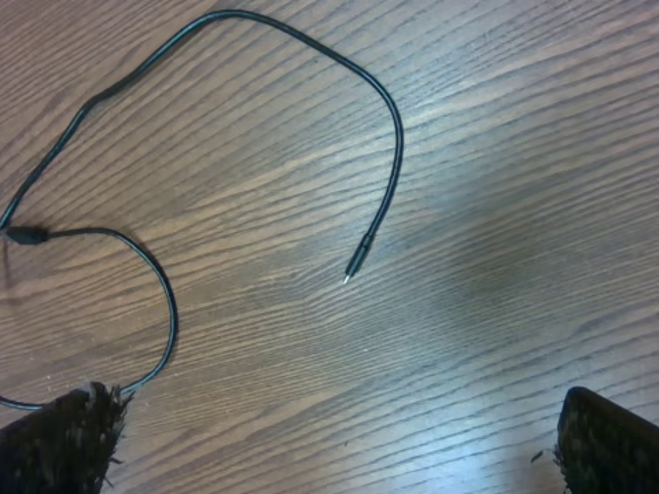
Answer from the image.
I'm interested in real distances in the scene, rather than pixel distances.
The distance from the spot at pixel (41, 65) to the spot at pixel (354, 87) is 0.245 m.
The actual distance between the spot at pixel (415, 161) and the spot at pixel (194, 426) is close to 0.274 m.
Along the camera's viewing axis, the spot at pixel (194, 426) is 0.368 m out.
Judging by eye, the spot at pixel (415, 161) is 0.284 m from the camera.
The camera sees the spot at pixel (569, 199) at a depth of 0.264 m.
